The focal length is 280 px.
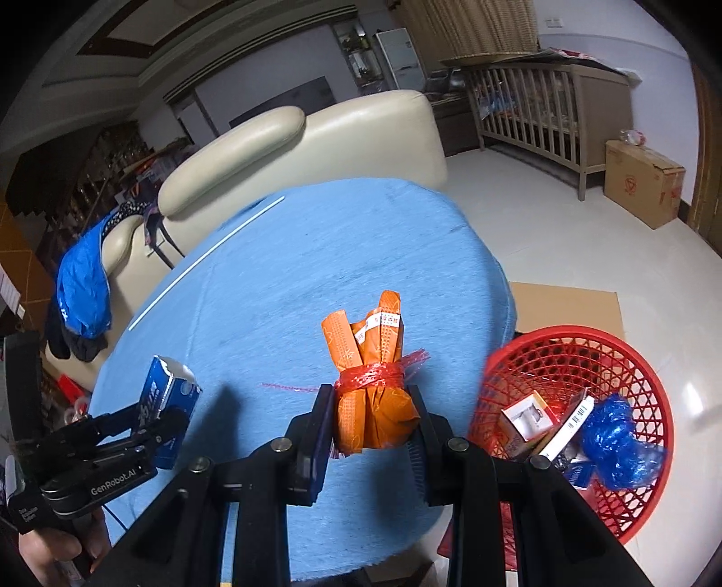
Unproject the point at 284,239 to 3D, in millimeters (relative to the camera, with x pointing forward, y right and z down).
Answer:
(494, -151, -148)

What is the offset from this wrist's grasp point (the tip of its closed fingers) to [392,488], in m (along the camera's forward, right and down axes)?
(0.038, 0.018, 0.083)

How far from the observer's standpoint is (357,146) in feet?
2.187

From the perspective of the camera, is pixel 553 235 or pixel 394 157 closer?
pixel 394 157

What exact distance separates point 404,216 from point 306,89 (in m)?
4.474

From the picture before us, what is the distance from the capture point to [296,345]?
0.291 metres

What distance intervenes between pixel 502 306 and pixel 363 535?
0.864ft

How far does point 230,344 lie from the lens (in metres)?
0.337

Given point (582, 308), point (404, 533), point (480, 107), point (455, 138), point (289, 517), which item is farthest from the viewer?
point (455, 138)

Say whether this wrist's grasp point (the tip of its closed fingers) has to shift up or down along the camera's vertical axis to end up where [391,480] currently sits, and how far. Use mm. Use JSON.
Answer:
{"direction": "down", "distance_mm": 78}

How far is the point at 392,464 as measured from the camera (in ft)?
0.586

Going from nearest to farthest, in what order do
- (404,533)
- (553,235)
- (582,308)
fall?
(404,533)
(582,308)
(553,235)

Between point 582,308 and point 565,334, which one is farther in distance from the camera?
point 582,308

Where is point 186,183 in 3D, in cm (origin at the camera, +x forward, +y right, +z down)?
(61.8, -51.9, -39.1)

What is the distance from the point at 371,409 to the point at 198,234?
90.6cm

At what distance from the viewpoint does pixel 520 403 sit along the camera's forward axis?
0.258 m

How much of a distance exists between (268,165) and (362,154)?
26.8 cm

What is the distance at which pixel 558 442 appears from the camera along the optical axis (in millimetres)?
205

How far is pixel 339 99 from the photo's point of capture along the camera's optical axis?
335.2 centimetres

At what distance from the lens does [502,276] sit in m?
0.310

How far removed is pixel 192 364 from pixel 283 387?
18.6 cm

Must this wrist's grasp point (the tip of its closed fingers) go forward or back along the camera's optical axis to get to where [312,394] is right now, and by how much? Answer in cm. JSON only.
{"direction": "forward", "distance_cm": 11.4}

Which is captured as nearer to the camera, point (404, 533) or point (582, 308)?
point (404, 533)

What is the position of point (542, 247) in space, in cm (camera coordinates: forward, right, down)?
(107.9, 83.4, -33.0)

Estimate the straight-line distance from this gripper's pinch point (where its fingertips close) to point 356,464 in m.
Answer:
0.093

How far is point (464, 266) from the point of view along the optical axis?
0.283 m

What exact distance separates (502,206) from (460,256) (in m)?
1.414
